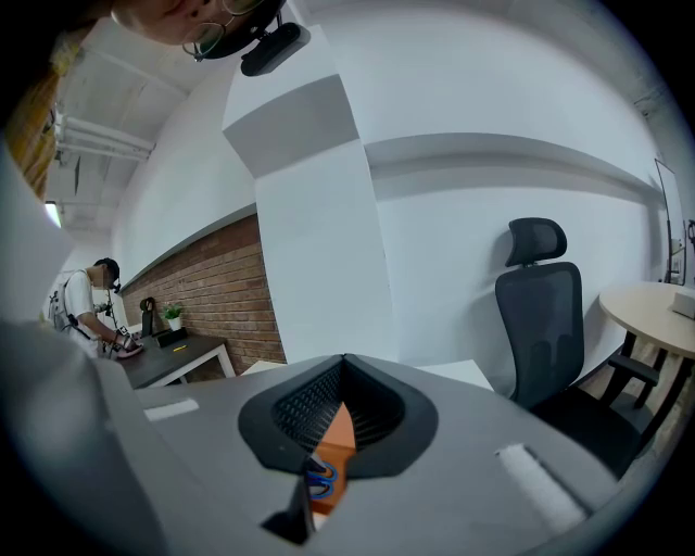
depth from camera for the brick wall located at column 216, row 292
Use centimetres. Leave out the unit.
86.5
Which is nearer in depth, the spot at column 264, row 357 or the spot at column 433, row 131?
spot at column 433, row 131
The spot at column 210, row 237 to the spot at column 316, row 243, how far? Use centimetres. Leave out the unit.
85.2
